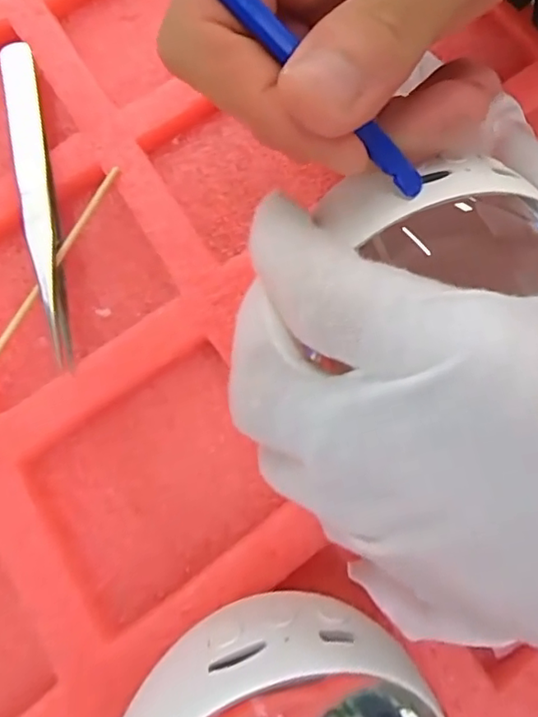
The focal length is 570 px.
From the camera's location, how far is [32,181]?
188 mm

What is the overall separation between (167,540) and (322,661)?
2.90 inches

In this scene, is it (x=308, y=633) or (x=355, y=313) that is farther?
(x=308, y=633)

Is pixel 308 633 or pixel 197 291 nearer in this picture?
pixel 308 633

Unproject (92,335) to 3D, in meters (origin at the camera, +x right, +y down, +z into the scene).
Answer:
(-0.056, -0.011, 0.198)

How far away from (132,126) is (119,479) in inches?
4.50

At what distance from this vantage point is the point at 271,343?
0.441ft

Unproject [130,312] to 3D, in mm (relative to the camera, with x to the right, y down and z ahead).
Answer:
(-45, -19, 199)

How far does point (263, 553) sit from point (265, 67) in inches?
5.38

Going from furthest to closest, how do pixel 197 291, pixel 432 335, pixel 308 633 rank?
pixel 197 291, pixel 308 633, pixel 432 335

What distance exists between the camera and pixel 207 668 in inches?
5.62

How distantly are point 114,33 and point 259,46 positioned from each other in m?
0.129

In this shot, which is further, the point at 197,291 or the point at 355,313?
the point at 197,291

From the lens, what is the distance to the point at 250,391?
0.131 meters

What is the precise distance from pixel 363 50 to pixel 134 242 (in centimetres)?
12.2

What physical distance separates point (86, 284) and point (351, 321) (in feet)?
0.388

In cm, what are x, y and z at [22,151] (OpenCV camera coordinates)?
(-8.3, -7.2, 18.9)

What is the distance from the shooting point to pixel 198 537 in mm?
198

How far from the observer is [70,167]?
0.624 feet

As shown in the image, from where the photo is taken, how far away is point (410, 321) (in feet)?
0.357

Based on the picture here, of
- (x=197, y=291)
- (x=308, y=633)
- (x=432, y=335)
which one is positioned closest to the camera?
(x=432, y=335)

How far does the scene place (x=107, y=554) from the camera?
19.9 cm

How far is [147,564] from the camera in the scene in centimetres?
19.9
